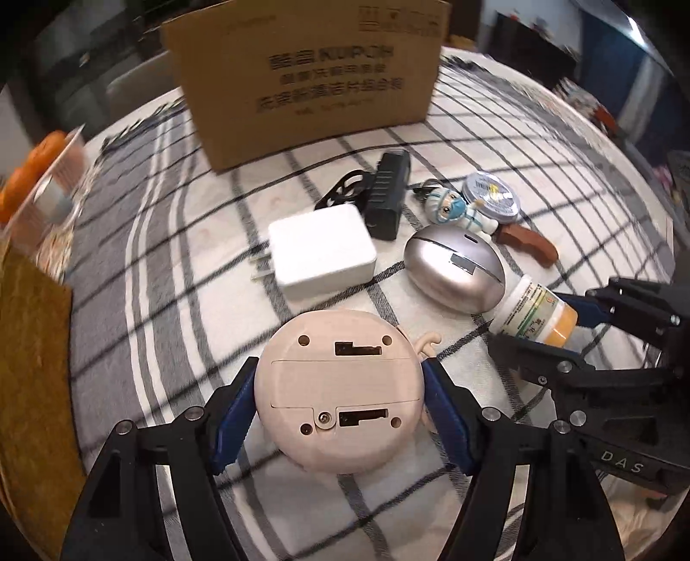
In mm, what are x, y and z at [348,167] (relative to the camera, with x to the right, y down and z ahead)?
(5, -102, 199)

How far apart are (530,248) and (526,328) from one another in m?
0.087

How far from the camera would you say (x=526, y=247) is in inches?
6.20

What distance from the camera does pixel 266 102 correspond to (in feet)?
0.518

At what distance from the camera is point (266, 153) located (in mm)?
204

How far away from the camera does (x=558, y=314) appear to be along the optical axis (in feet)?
0.316

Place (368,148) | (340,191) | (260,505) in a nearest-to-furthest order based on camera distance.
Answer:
(260,505) → (340,191) → (368,148)

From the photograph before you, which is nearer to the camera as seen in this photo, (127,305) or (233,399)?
(233,399)

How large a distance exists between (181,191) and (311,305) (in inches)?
6.64

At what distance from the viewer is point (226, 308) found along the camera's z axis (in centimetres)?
14.6

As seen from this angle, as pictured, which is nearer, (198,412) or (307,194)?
(198,412)

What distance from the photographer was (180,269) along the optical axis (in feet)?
0.519

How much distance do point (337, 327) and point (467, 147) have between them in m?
0.242

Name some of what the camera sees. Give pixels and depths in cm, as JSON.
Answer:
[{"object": "round beige toy", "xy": [339, 389], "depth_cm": 9.1}]

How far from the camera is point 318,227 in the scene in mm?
143

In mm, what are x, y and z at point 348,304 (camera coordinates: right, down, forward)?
(3, 6, 147)

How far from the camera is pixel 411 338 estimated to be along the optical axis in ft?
0.452

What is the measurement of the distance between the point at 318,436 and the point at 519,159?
1.056 feet
